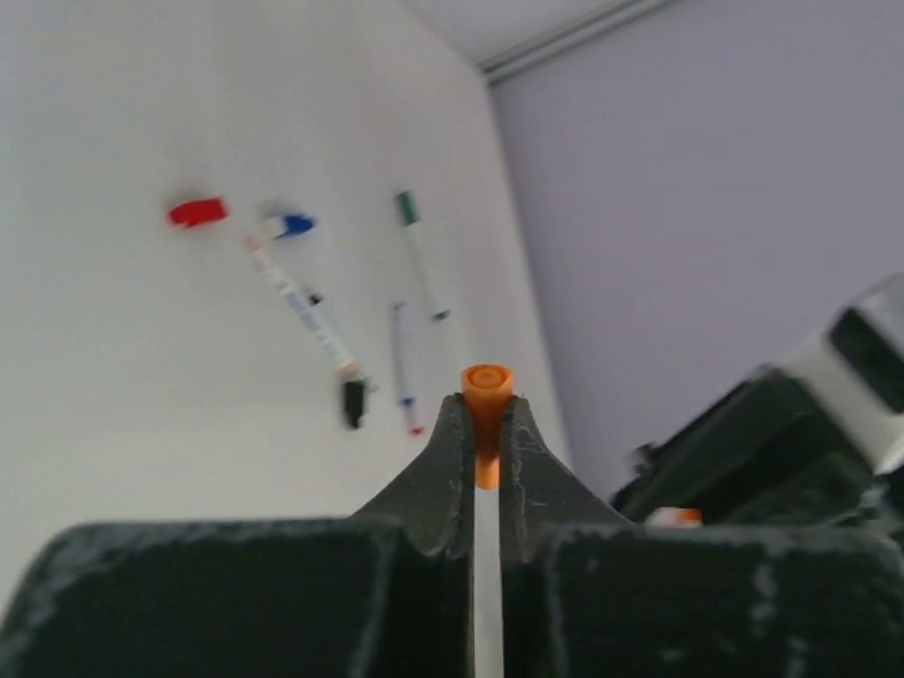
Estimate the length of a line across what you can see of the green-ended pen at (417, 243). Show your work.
Actual span ~ 12.3 cm
Edge pixels: (401, 192), (442, 320)
Apparent span = sqrt((442 - 401)**2 + (320 - 192)**2) = 134 px
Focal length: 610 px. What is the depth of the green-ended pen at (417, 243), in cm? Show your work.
Distance from the camera = focal length * actual span / apparent span = 610 * 12.3 / 134 = 56.0 cm
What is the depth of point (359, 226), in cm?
49.5
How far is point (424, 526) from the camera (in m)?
0.07
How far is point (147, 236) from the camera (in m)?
0.32
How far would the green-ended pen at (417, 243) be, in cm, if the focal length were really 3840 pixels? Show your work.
Distance from the camera = focal length * actual span / apparent span = 3840 * 12.3 / 134 = 352.5 cm
